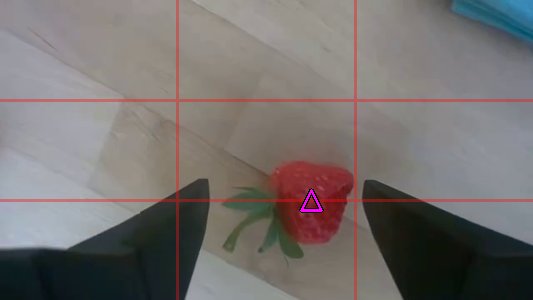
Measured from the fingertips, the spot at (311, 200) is 1 cm away.
